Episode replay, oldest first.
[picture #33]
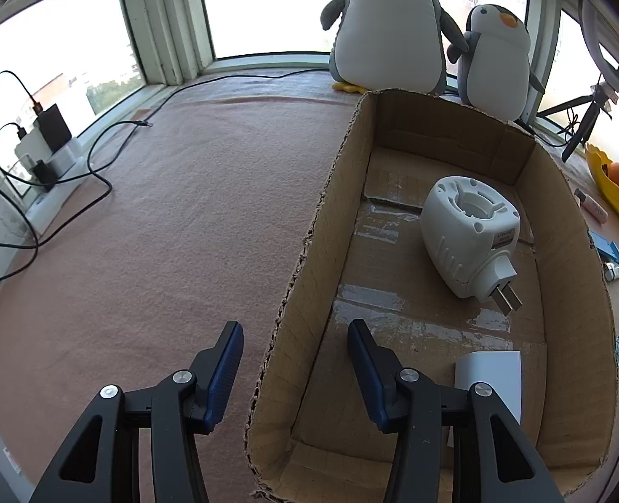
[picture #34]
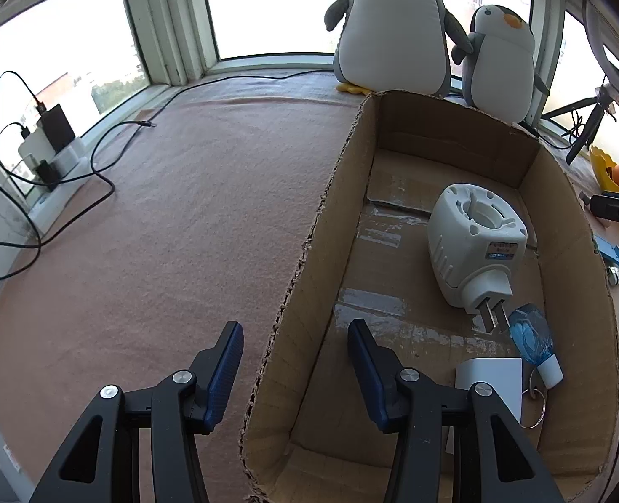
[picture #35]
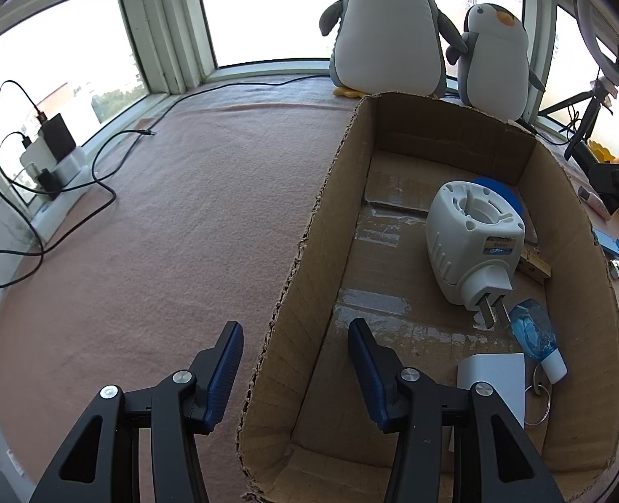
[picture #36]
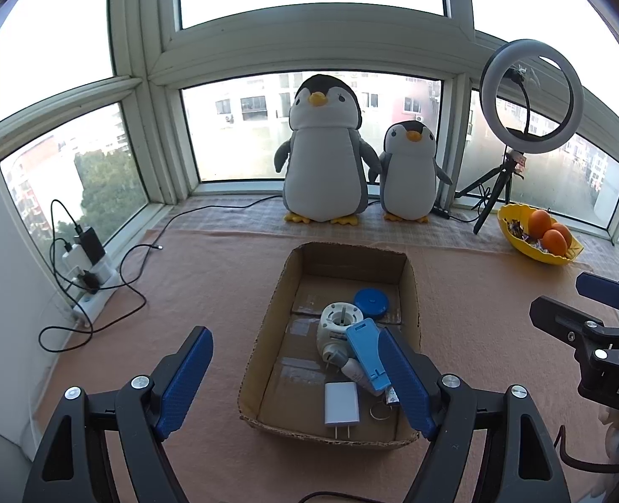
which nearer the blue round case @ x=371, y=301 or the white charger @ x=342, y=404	the white charger
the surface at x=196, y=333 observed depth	0.097 metres
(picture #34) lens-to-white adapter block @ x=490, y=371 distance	0.089 metres
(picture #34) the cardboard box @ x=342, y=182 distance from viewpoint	0.125 metres
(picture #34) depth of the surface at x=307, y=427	0.102 metres
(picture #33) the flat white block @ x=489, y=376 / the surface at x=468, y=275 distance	0.052 metres
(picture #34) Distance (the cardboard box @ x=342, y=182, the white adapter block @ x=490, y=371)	0.118 metres
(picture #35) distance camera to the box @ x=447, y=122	0.186 metres
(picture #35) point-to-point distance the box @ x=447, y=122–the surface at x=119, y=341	0.312 metres
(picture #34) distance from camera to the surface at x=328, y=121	0.268 metres
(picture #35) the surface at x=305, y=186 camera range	0.207 metres
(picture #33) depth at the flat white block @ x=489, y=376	0.088 metres
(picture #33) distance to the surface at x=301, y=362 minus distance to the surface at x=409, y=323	-0.032 metres
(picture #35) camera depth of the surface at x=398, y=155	0.222 metres
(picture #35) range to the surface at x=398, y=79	0.292 metres
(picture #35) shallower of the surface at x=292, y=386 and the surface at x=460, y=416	the surface at x=460, y=416
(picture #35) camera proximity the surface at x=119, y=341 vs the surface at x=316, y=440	the surface at x=316, y=440
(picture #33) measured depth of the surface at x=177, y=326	0.137 metres
